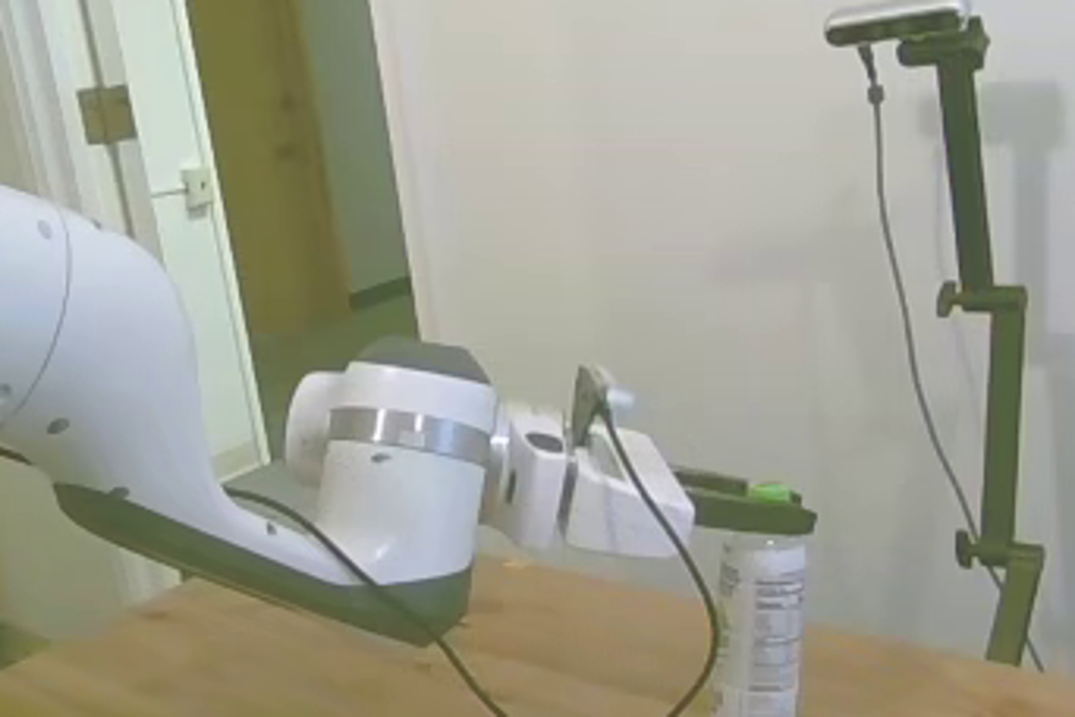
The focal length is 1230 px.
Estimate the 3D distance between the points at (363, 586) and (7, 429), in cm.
20.7
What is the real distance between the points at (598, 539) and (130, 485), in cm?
28.9
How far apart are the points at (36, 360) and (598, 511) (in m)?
0.344
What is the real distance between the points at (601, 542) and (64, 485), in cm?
31.5
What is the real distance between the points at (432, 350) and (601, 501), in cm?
13.7
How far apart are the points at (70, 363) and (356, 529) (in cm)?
20.3
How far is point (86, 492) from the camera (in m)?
0.579
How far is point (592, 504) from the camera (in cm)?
74.3
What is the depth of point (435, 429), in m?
0.697
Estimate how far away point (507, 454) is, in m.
0.790
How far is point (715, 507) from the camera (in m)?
0.811
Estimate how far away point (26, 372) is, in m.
0.533
